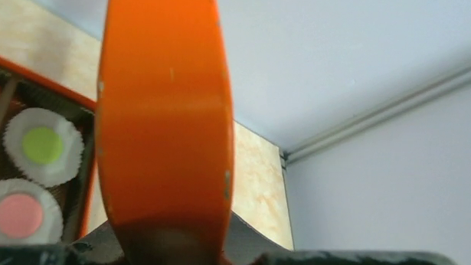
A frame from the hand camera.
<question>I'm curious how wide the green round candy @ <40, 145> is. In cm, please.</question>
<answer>4.5</answer>
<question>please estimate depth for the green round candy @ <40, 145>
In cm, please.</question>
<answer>37.7</answer>
